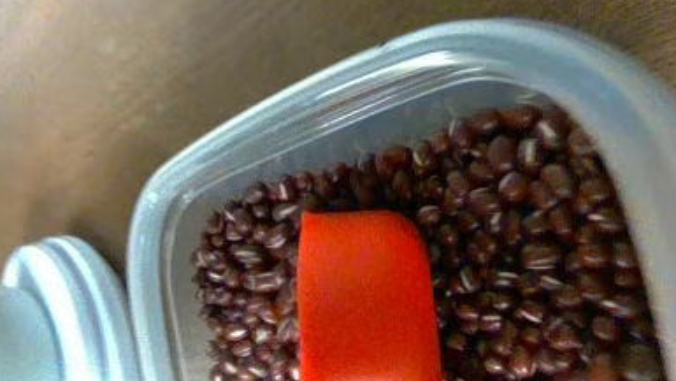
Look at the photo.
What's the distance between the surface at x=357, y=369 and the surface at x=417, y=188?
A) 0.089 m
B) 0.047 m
B
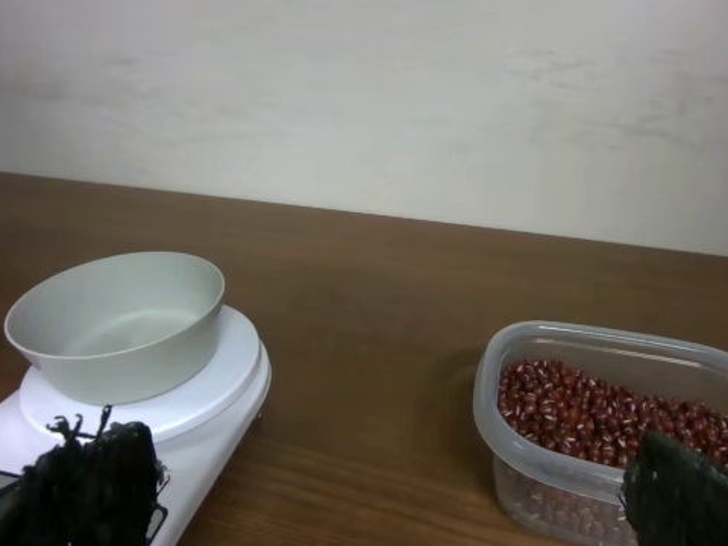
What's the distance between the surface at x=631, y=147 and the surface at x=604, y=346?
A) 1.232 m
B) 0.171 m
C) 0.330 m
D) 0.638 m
C
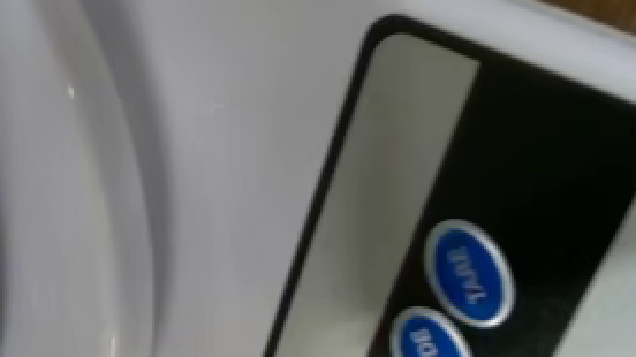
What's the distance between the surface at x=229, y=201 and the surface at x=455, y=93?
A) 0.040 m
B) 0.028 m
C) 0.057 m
A
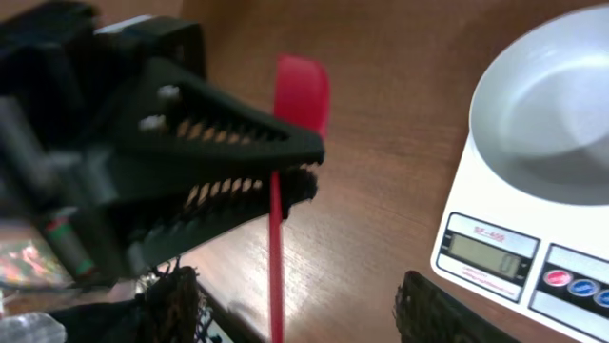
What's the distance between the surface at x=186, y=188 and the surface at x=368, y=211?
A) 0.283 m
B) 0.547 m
A
